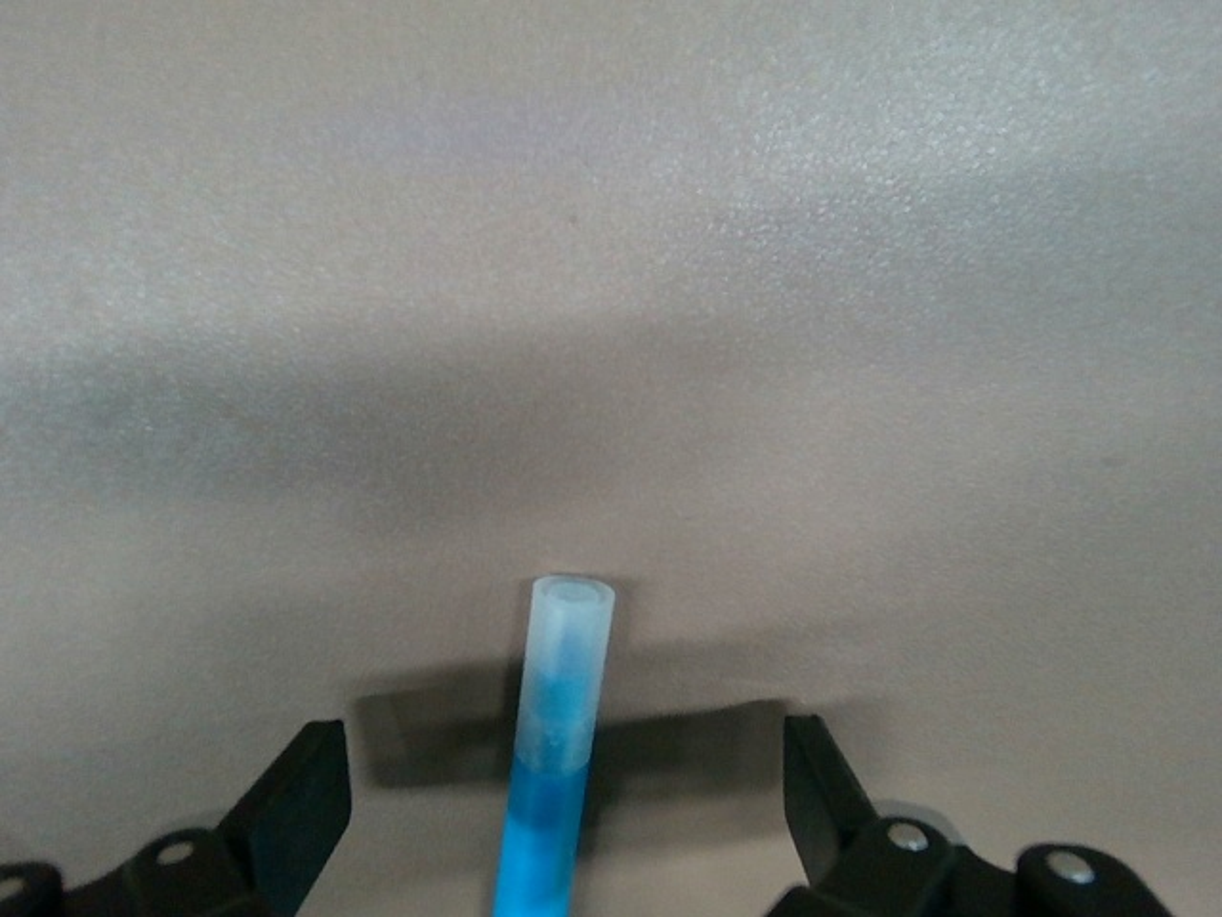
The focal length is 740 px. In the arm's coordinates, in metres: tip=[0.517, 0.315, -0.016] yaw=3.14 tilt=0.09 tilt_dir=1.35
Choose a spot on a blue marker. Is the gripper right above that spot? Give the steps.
Blue marker: pixel (550, 747)
Going straight down, the gripper lands at: (566, 730)
Offset right in the picture ≈ -0.001 m
Offset up in the picture ≈ 0.011 m (measured parallel to the ground, though from here the point appears below the landing spot)
Picture right, in the arm's axes = (cos(yaw), sin(yaw)) = (cos(3.14), sin(3.14)) = (-1.000, 0.002)
Picture up, in the arm's axes = (-sin(yaw), cos(yaw)) = (-0.002, -1.000)
Move = offset right × picture right + offset up × picture up = -0.001 × (-1.000, 0.002) + 0.011 × (-0.002, -1.000) = (0.001, -0.011) m
Goal = tip + move = (0.517, 0.315) + (0.001, -0.011) = (0.518, 0.304) m
Distance to move = √(0.001² + (-0.011)²) = 0.011 m
Lined up (within 0.02 m)? 0.011 < 0.02, so yes
